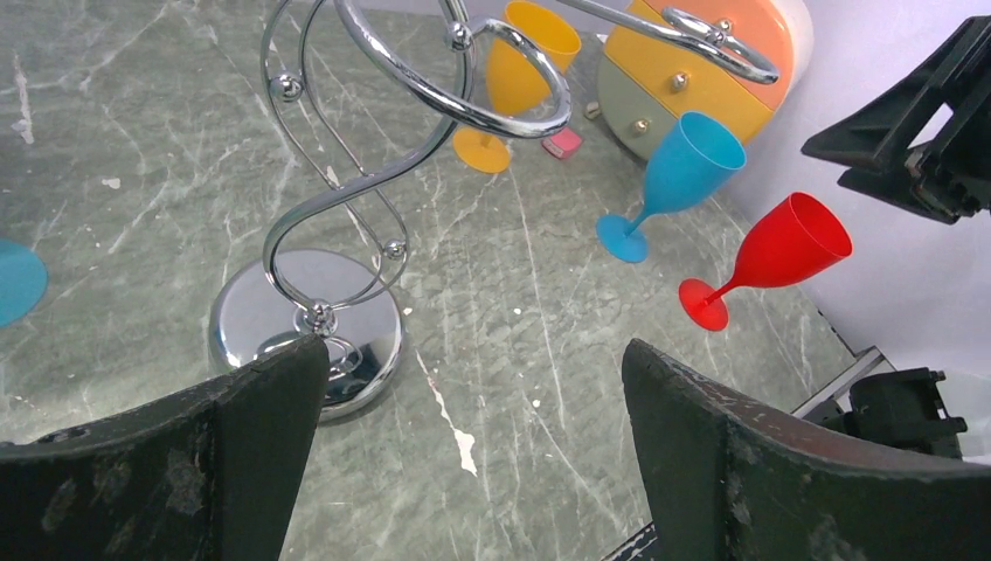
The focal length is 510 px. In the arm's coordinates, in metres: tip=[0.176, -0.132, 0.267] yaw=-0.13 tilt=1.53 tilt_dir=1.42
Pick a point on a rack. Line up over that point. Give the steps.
Rack: pixel (335, 303)
Where the gripper would land: (329, 517)
Gap right in the picture ≈ -0.029 m
Gap up in the picture ≈ 0.148 m
Picture right, in the arm's axes = (cos(yaw), sin(yaw)) = (cos(-0.13), sin(-0.13)) = (0.992, -0.130)
Picture up, in the arm's axes = (-sin(yaw), cos(yaw)) = (0.130, 0.992)
Move = gap right * picture right + gap up * picture up = -0.029 * (0.992, -0.130) + 0.148 * (0.130, 0.992) = (-0.010, 0.151) m
Goal = tip + move = (0.176, -0.132) + (-0.010, 0.151) = (0.166, 0.019) m
Distance to move = sqrt((-0.010)^2 + 0.151^2) = 0.151 m
Already lined up (within 0.02 m)? 0.151 >= 0.02, so no
